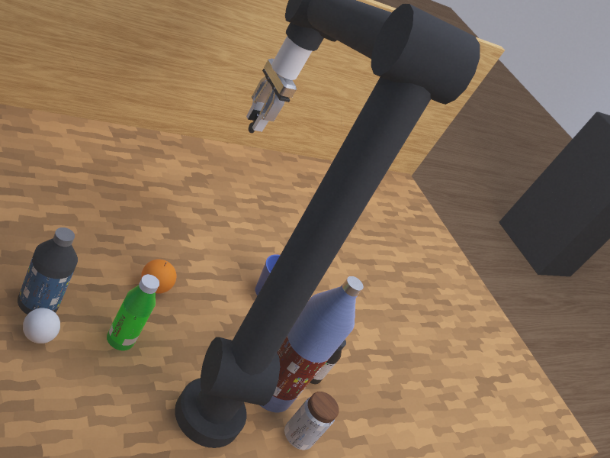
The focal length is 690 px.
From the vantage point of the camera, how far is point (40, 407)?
103.5 cm

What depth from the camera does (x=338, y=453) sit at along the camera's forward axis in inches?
49.07

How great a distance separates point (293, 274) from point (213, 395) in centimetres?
24.8

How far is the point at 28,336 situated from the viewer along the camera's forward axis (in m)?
1.084

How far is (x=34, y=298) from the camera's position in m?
1.117

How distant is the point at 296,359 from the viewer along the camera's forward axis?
1161 millimetres

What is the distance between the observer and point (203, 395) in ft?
3.649

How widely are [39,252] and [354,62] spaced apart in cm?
100.6

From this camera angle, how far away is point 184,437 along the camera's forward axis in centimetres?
111.8

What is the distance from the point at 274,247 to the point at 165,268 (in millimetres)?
363

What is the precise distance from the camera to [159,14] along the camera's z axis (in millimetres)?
1477

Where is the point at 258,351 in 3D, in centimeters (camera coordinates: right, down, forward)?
(-6.9, 18.4, 102.8)

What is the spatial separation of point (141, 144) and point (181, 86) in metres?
0.169

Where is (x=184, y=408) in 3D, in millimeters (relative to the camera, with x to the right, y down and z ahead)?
(-197, 292, 1116)

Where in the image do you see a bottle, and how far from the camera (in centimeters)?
[49, 272], 108.2 centimeters

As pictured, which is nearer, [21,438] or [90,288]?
[21,438]

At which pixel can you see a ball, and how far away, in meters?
(41, 325), 1.079 meters

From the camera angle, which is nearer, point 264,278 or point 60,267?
point 60,267

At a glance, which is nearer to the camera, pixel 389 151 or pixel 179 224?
pixel 389 151
